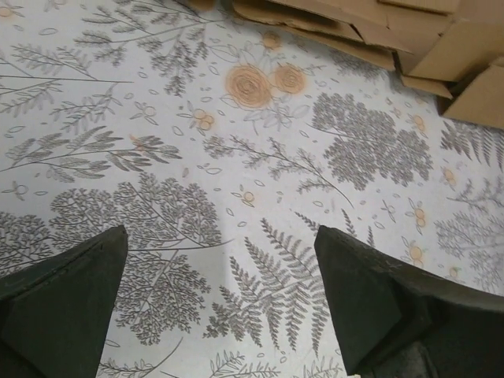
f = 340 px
What side-to-side motion aligns the claw with the cardboard sheets at column 489, row 54 in mm?

right 237 mm

Along the line the hand is pointing, how far ahead of the fingertips does the cardboard sheets at column 489, row 54 lie in mm?

205 mm

